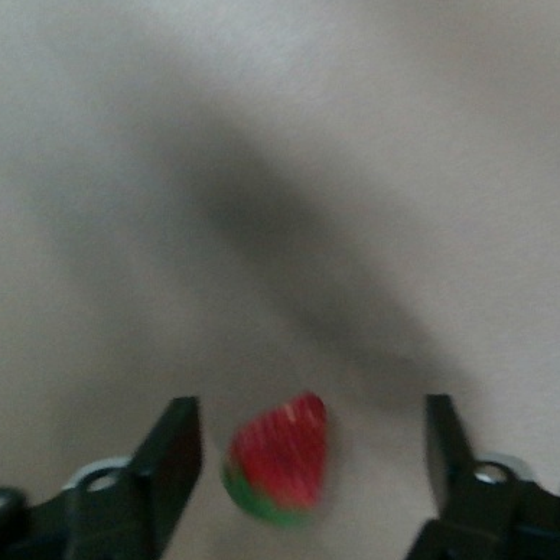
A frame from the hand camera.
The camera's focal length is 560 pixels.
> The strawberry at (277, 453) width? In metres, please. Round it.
0.03
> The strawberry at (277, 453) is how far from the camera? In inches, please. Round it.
6
